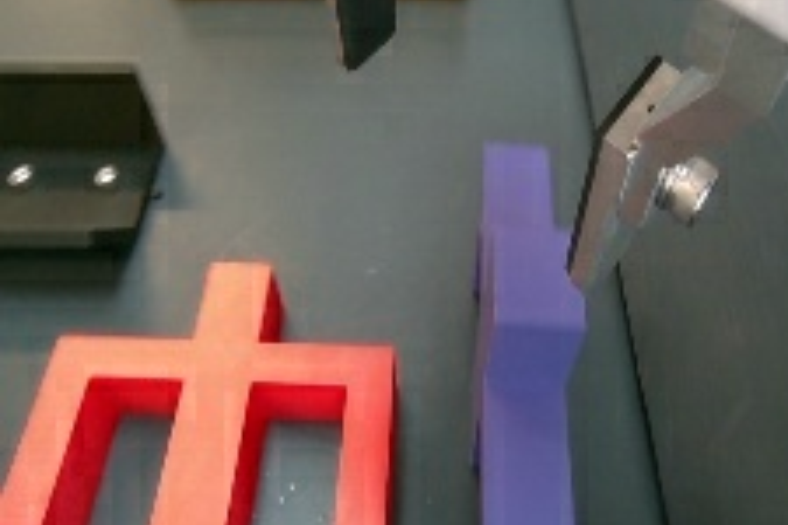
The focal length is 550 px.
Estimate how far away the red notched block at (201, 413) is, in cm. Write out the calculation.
True size ≈ 15.6 cm
Opposite edges: (37, 406), (394, 422)
Apparent size = √((394 − 37)² + (422 − 406)²) = 357 px
Depth = focal length × true size / apparent size = 550 × 15.6 / 357 = 24.0 cm
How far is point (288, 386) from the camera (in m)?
0.244
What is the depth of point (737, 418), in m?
0.230
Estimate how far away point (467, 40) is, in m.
0.398
